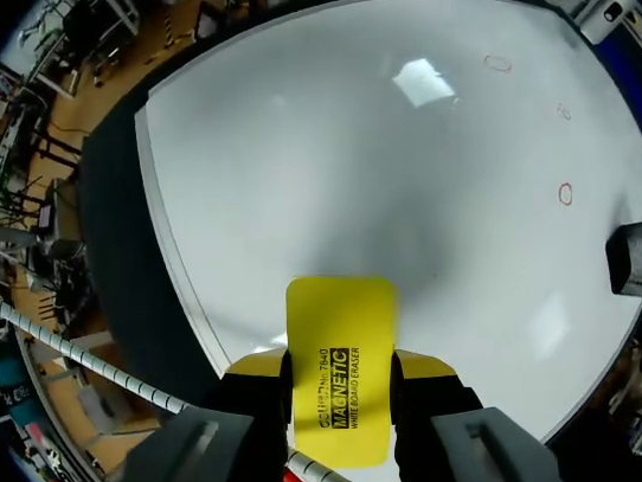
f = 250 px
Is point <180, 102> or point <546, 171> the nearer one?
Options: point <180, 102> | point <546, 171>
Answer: point <546, 171>
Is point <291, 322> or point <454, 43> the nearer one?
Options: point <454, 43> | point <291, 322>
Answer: point <291, 322>
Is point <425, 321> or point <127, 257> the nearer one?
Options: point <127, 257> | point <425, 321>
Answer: point <425, 321>
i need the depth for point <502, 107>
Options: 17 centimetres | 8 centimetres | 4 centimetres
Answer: 17 centimetres
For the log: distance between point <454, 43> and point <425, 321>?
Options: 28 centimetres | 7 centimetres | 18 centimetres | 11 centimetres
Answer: 28 centimetres
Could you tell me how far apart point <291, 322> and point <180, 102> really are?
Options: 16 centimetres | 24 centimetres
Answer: 24 centimetres
